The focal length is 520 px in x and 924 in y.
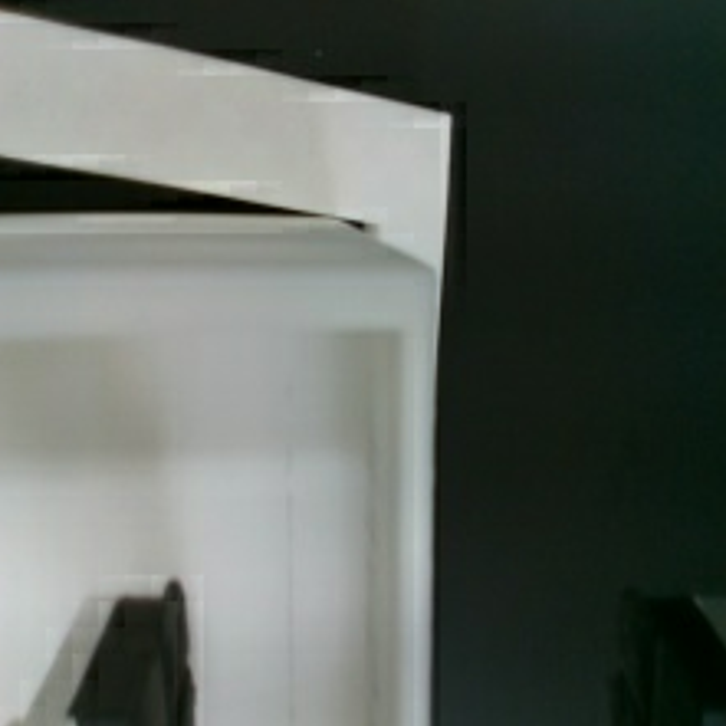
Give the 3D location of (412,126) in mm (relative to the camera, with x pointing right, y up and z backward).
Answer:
(14, 39, -152)

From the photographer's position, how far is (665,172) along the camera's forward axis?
19.7 centimetres

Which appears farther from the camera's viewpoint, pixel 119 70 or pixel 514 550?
pixel 514 550

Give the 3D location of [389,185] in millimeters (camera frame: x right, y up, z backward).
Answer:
(8, 29, -152)

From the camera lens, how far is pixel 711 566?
21.6cm

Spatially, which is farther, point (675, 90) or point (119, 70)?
point (675, 90)

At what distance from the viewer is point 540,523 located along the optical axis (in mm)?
201

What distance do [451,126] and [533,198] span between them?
0.035 meters

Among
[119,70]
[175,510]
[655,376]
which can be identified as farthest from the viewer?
[655,376]

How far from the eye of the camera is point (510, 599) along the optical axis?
20.3 cm

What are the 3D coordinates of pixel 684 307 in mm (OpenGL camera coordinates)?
(126, 12, -203)

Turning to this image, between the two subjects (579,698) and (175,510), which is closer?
(175,510)

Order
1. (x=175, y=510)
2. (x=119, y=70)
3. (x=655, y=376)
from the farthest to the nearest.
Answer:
(x=655, y=376), (x=175, y=510), (x=119, y=70)

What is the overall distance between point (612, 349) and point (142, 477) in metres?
0.172

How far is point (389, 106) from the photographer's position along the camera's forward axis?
5.92 inches

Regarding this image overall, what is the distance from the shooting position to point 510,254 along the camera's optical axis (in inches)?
7.45

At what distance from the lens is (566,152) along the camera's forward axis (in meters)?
0.190

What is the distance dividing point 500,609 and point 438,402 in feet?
0.180

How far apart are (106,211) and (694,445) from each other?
22.3 cm

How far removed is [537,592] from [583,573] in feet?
0.064

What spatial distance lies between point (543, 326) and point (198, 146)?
4.99 inches

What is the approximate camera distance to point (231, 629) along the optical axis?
0.182 meters

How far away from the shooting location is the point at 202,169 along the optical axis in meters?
0.143
